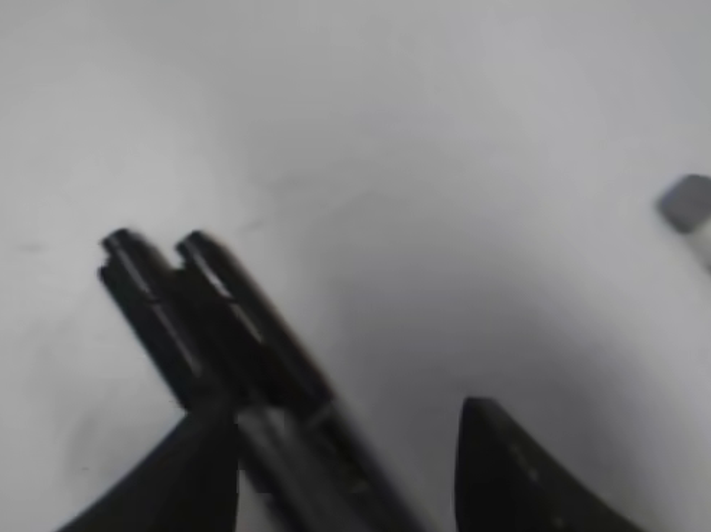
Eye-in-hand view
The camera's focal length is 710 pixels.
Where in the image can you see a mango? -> The camera can't see the mango from here.
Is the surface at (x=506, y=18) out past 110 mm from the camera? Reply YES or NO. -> YES
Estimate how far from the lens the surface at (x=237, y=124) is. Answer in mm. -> Approximately 173 mm
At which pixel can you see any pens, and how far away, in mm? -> (x=247, y=306), 164 mm
